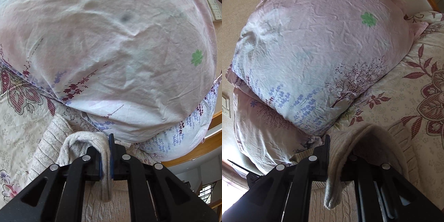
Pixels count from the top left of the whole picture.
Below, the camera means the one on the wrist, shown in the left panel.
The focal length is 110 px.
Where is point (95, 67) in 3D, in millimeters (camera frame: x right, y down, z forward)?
(-14, -40, 89)

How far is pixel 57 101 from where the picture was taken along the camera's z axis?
151 millimetres

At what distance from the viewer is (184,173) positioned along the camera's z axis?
211.9 cm

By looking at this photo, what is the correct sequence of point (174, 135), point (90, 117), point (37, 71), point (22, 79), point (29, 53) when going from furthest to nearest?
point (174, 135), point (90, 117), point (22, 79), point (37, 71), point (29, 53)

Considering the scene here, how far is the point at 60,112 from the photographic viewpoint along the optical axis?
0.15 meters

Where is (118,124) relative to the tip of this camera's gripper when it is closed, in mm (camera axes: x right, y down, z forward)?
(19, -13, 39)

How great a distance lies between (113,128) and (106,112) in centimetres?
5.6

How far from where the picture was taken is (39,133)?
0.11 m

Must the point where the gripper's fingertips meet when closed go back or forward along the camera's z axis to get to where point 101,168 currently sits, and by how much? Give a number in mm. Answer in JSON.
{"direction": "back", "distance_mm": 57}

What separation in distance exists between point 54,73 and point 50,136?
0.07 metres

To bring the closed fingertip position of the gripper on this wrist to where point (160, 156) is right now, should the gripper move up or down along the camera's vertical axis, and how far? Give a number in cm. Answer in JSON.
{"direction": "down", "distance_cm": 17.3}

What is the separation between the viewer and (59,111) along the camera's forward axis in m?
0.15

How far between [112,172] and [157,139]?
0.993 feet

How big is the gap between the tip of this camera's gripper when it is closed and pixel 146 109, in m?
0.07

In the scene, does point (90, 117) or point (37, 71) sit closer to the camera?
point (37, 71)

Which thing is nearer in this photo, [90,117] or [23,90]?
[23,90]

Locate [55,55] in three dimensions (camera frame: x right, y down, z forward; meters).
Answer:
(-0.047, -0.048, 0.072)

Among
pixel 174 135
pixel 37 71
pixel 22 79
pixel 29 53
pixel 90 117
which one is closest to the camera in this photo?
pixel 29 53

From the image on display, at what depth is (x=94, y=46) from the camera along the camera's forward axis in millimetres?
72

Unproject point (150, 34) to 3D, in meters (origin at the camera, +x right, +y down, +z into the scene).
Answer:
(0.033, -0.063, 0.065)

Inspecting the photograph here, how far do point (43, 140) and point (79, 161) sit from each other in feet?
0.21

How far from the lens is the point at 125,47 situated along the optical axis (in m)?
0.07

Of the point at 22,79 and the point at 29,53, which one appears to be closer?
the point at 29,53

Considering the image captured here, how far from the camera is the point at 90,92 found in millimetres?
123

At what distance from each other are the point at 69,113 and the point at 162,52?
15.5cm

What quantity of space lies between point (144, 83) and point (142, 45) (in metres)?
0.04

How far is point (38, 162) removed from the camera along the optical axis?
0.278 ft
